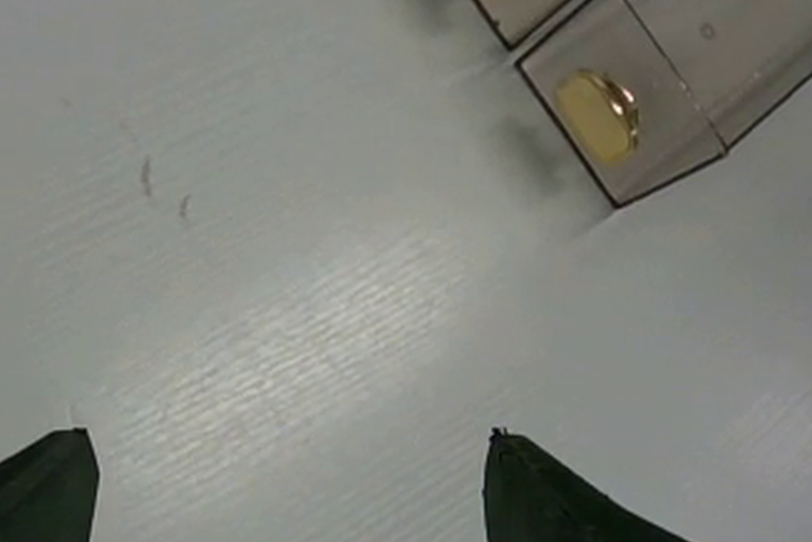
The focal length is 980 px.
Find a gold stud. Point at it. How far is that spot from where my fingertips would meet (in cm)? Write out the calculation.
Where the fingertips would meet: at (280, 458), depth ≈ 14.9 cm
Gold stud: at (599, 110), depth ≈ 37.6 cm
Ahead = object depth - fingertip depth = 37.6 - 14.9 = 22.7 cm
Right of the fingertips ≈ 11.3 cm
Down from the fingertips ≈ -10.6 cm
Total distance = √(ahead² + right² + down²) = √(22.7² + 11.3² + (-10.6)²) = 27.5 cm
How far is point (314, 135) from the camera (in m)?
0.374
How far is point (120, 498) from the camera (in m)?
0.318
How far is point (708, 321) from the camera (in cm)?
42.5
